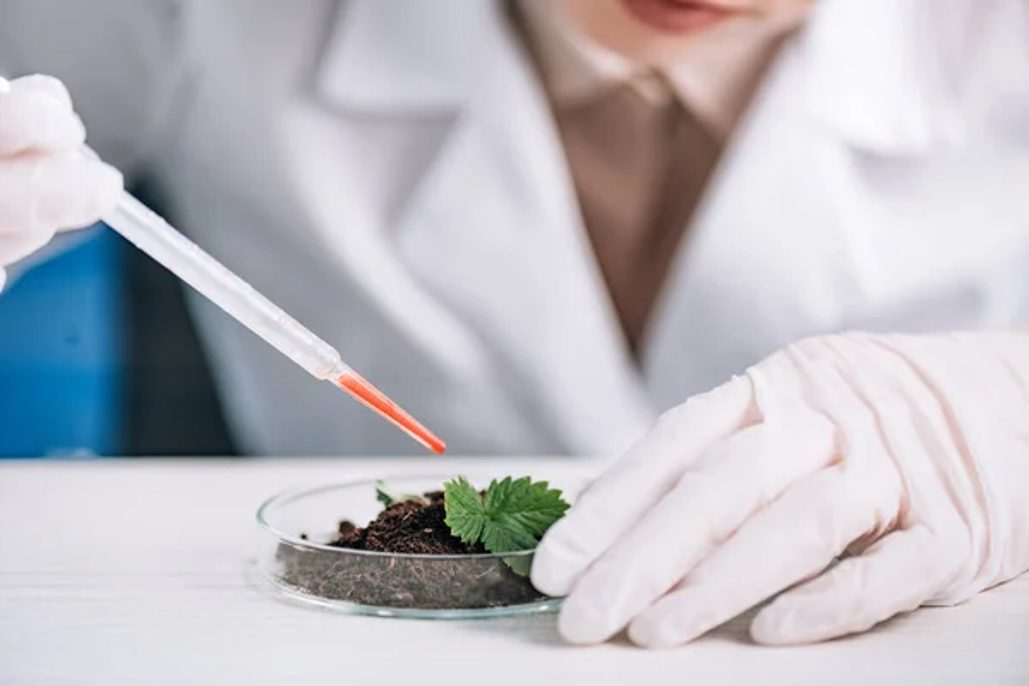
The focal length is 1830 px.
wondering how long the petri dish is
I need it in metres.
Roughly 0.086m.
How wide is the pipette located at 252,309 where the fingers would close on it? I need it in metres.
Approximately 0.010m.
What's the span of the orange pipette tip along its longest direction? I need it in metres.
I'd say 0.038m.
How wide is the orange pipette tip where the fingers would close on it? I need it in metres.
About 0.005m across.
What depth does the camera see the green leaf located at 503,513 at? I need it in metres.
Roughly 0.522m.
